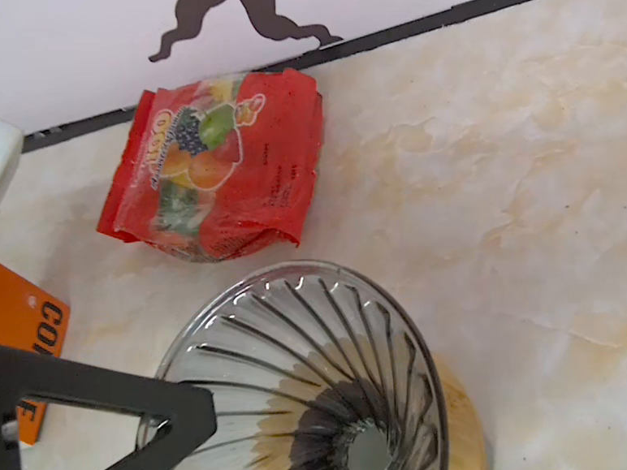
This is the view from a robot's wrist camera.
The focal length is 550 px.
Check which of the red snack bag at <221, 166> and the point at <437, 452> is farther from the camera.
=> That would be the red snack bag at <221, 166>.
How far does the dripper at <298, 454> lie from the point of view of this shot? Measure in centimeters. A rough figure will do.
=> Roughly 22 centimeters.
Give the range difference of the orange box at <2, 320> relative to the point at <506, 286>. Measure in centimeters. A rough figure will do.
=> About 10 centimeters further away.
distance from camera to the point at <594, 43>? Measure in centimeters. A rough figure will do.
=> 38 centimeters.
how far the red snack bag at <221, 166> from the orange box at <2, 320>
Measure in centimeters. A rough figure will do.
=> Somewhere around 19 centimeters.
